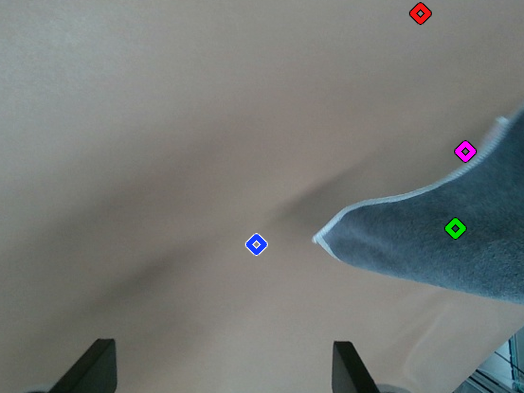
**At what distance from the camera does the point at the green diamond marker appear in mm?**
The depth is 308 millimetres.

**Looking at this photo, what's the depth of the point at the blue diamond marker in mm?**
Close to 509 millimetres.

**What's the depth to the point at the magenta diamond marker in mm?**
Looks like 655 millimetres.

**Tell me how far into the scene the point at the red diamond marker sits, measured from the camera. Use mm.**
536 millimetres or so.

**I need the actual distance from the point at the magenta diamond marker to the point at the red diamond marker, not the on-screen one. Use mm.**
Estimated: 255 millimetres.

